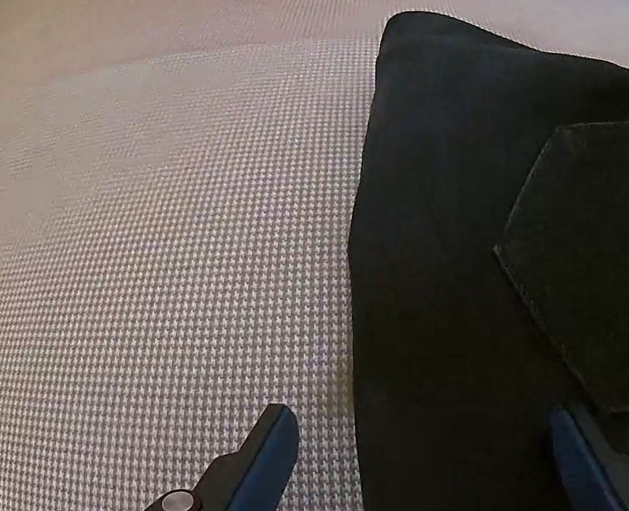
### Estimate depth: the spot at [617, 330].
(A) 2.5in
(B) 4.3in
B

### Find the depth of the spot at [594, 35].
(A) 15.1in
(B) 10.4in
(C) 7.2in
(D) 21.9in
B

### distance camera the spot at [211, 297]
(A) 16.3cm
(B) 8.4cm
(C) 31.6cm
A

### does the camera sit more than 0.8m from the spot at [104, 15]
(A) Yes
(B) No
B

